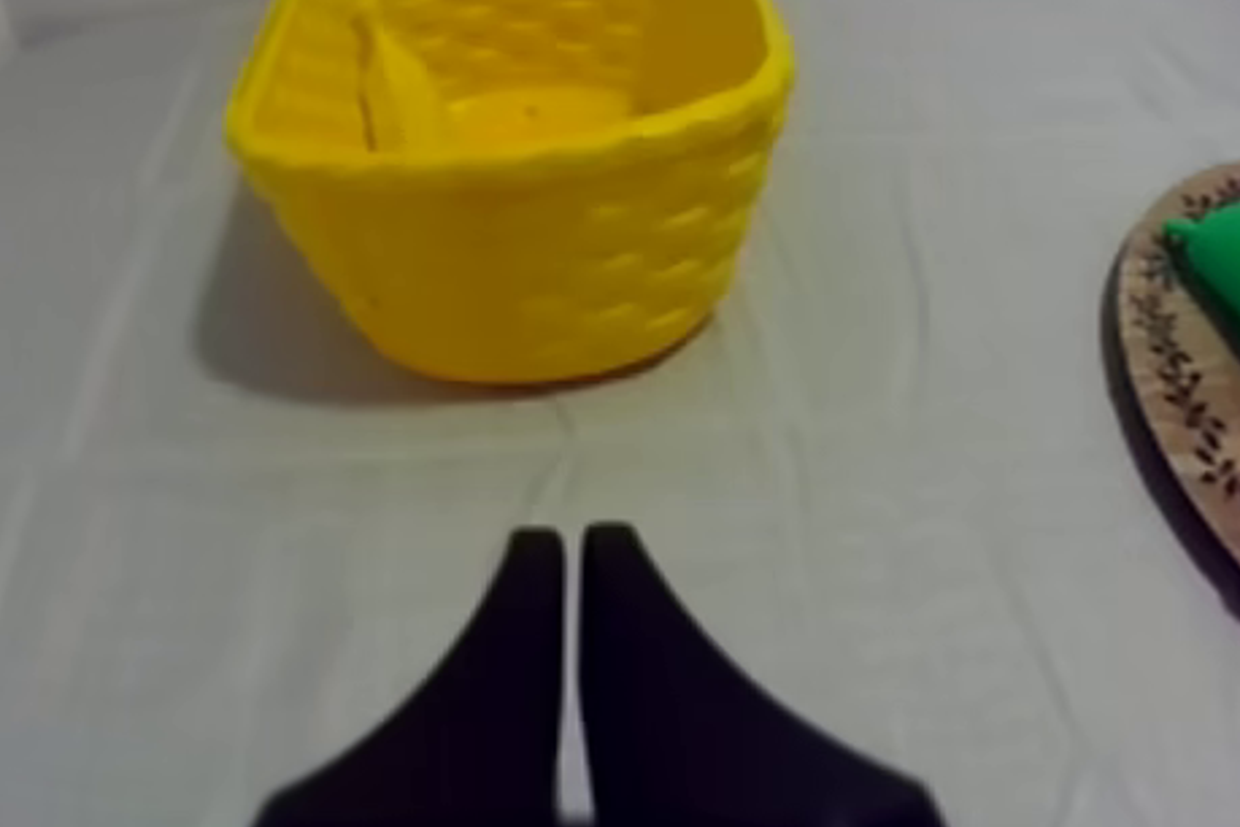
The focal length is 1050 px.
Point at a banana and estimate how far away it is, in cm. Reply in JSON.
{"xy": [401, 85], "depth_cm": 49.9}
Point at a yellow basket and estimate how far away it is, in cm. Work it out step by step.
Position in the image: (541, 236)
Endpoints: (225, 133), (779, 133)
Apparent size = 779 - 225 = 554 px
Real size ~ 18.6 cm
Depth = focal length * real size / apparent size = 1050 * 18.6 / 554 = 35.3 cm
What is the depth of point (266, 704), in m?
0.308
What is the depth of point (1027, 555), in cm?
32.0
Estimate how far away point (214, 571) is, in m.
0.348
